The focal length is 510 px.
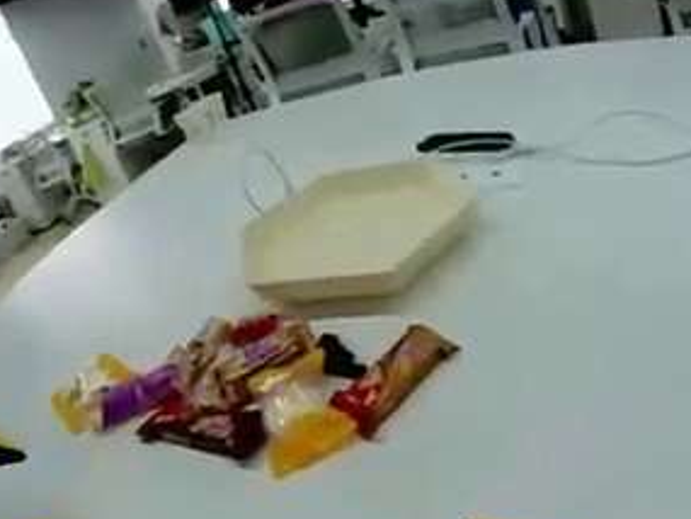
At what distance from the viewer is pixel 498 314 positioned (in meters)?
0.320

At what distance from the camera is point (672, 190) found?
1.228ft

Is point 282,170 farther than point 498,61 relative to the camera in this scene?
No

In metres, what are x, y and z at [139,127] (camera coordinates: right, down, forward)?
(-1.502, -1.014, 3.521)

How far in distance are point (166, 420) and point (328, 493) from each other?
125 millimetres

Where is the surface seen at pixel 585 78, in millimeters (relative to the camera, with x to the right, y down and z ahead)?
(371, -272, 683)

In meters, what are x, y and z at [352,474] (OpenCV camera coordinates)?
(0.006, 0.109, 0.247)

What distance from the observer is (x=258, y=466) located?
0.268 meters

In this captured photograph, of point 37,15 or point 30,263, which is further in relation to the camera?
point 37,15

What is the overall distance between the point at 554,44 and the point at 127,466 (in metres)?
2.550

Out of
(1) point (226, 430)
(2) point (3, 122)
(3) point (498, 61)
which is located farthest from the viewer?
(2) point (3, 122)

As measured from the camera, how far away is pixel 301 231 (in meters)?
0.499

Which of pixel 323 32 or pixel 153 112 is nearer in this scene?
pixel 323 32

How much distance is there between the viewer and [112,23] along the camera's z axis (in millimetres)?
5368

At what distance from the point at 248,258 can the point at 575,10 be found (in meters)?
2.817

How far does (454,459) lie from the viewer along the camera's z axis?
9.34 inches

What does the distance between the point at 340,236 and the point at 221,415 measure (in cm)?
22.3

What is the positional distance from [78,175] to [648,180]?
445.7 cm

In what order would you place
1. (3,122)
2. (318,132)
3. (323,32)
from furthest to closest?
1. (3,122)
2. (323,32)
3. (318,132)

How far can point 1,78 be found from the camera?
4308 millimetres

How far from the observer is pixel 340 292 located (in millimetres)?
367

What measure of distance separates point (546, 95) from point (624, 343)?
50.0 centimetres

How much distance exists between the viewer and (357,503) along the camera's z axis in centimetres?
23.1
